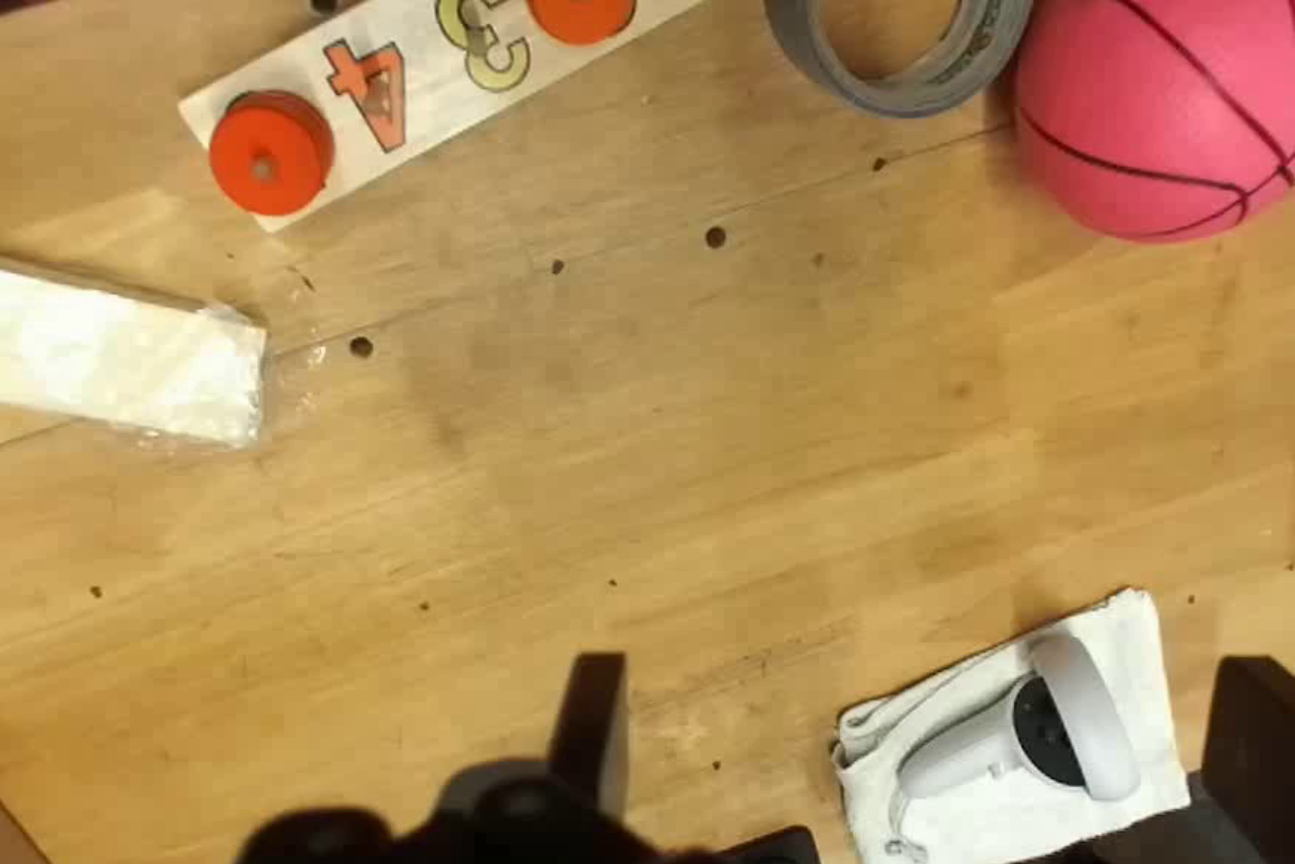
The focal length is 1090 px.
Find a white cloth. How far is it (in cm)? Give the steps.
Position in the image: (1005, 820)
Edge pixels: (845, 807), (1167, 693)
Apparent size = √((1167 - 845)² + (807 - 693)²) = 342 px
Actual size ≈ 21.5 cm
Depth = focal length · actual size / apparent size = 1090 · 21.5 / 342 = 68.5 cm
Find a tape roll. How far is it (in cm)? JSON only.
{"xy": [967, 57], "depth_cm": 42.6}
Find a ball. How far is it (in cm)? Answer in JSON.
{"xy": [1178, 91], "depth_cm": 37.6}
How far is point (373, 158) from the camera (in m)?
0.415
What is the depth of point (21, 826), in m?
0.545
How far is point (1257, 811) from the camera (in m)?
0.148
